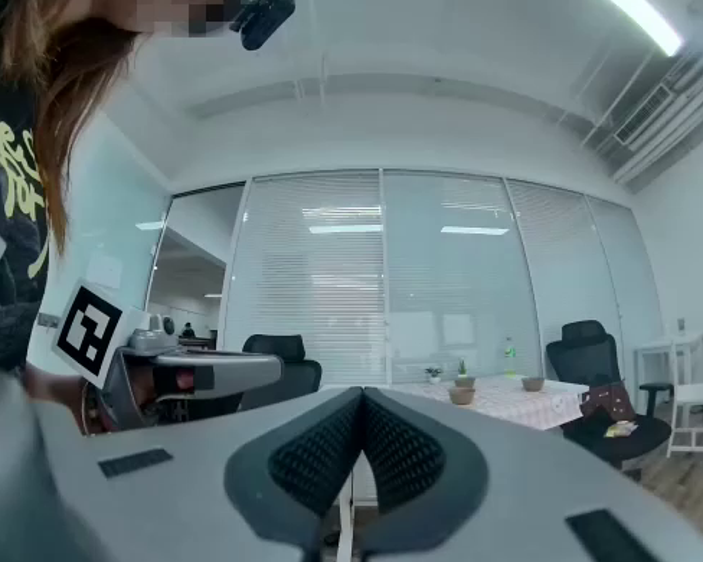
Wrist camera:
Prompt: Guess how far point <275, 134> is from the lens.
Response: About 1810mm.

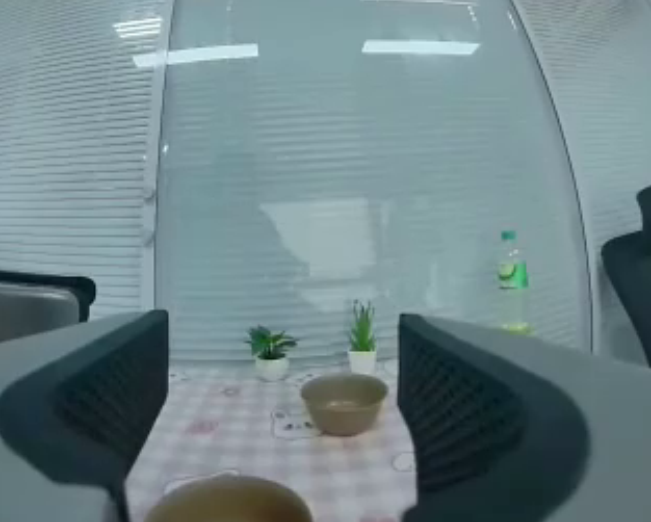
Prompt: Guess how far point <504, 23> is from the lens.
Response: About 728mm.

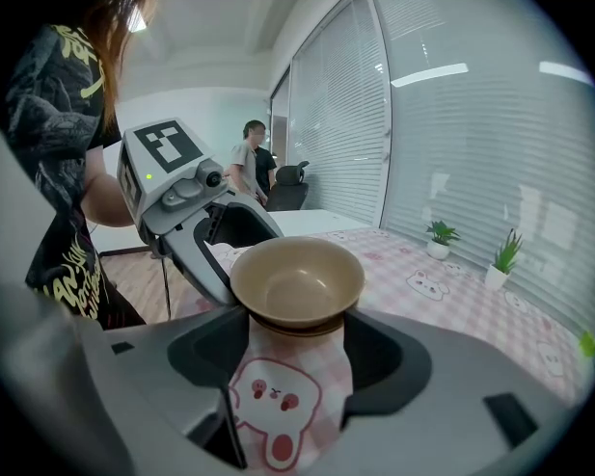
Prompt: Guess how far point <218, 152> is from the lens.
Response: About 1756mm.

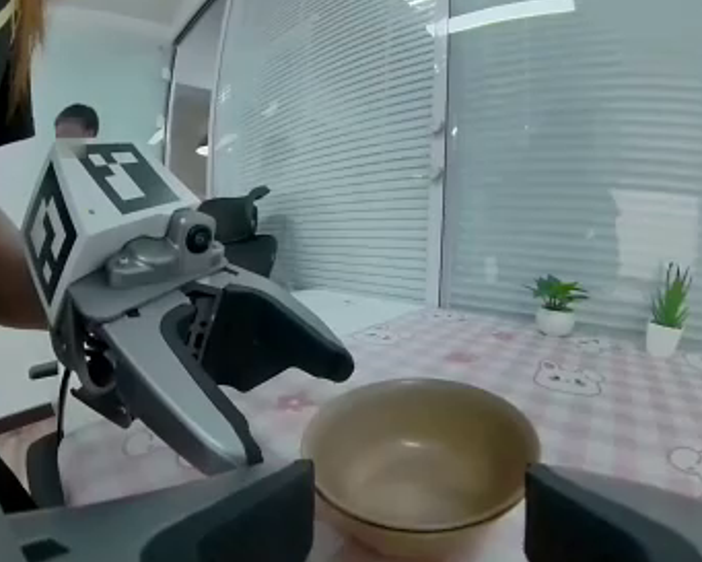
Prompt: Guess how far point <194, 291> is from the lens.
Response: About 185mm.

